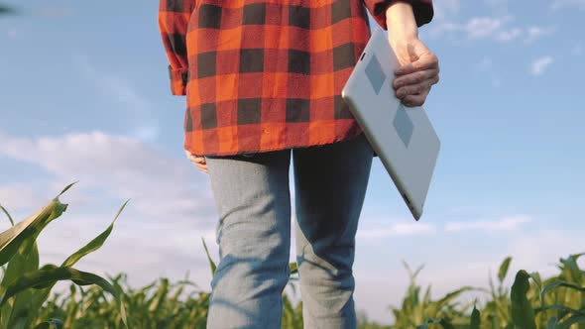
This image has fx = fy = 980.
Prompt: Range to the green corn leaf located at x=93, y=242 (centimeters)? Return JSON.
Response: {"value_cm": 130.7}

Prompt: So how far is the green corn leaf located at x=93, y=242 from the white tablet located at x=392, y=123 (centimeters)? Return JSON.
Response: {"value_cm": 44.3}

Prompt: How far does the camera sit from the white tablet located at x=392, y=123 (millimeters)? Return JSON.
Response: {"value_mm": 1387}

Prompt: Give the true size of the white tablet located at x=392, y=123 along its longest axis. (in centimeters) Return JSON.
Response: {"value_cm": 24.6}

